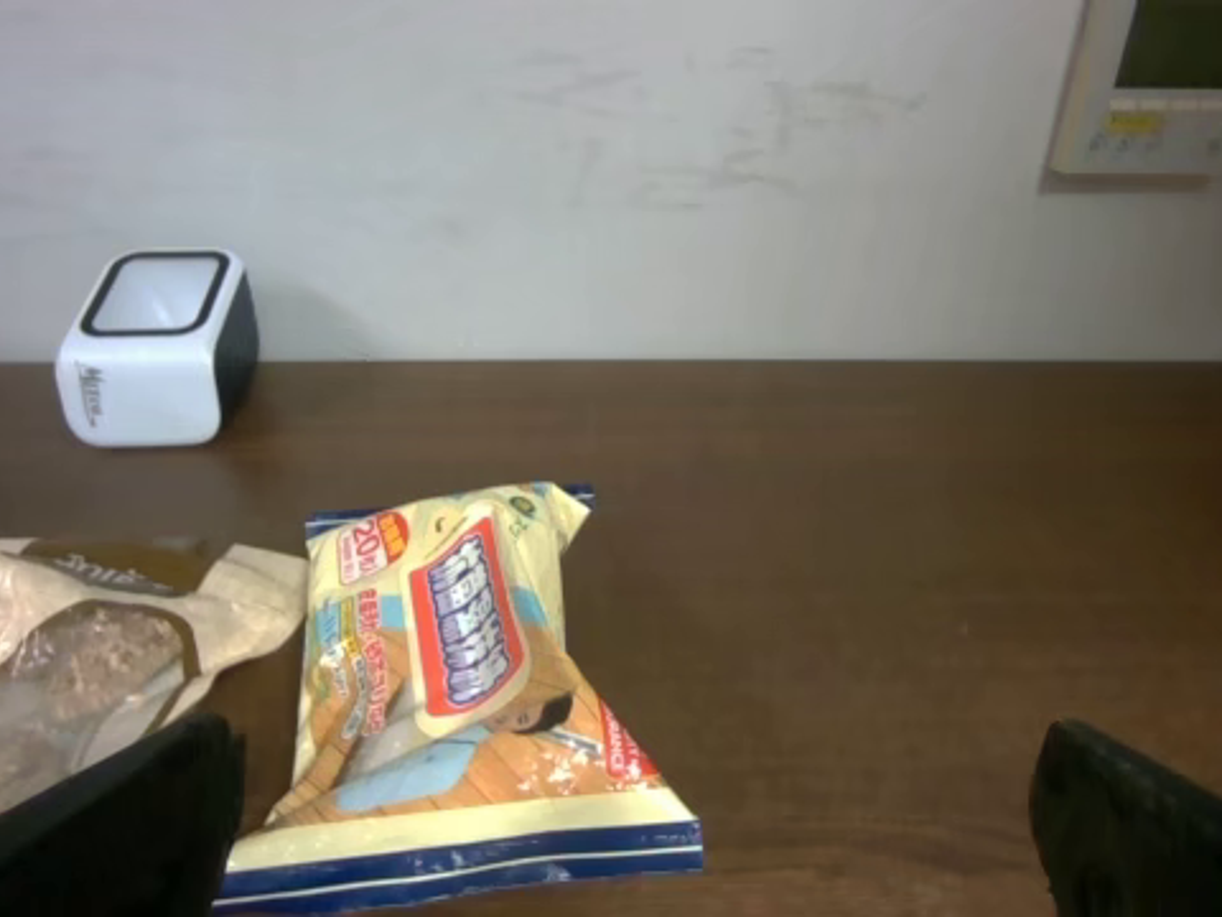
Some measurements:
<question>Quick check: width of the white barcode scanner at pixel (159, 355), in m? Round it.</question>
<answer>0.12</answer>
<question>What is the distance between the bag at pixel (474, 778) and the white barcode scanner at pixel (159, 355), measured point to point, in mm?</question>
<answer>370</answer>
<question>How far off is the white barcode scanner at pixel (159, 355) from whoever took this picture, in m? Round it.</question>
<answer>0.48</answer>
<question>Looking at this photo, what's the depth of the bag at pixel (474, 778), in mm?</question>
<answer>234</answer>
